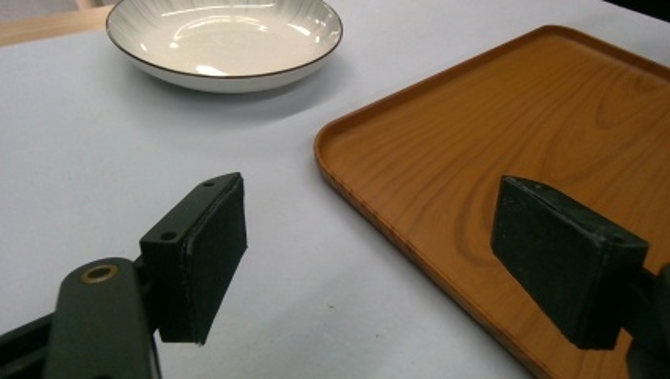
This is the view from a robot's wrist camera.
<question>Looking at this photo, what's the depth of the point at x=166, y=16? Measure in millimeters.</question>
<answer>300 mm</answer>
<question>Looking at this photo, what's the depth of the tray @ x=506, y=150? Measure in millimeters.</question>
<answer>247 mm</answer>
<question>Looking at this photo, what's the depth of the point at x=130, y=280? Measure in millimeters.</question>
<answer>64 mm</answer>
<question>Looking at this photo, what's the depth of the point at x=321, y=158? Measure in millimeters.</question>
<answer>204 mm</answer>
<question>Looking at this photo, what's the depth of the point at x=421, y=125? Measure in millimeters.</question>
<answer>254 mm</answer>
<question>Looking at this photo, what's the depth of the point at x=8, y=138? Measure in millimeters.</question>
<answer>207 mm</answer>
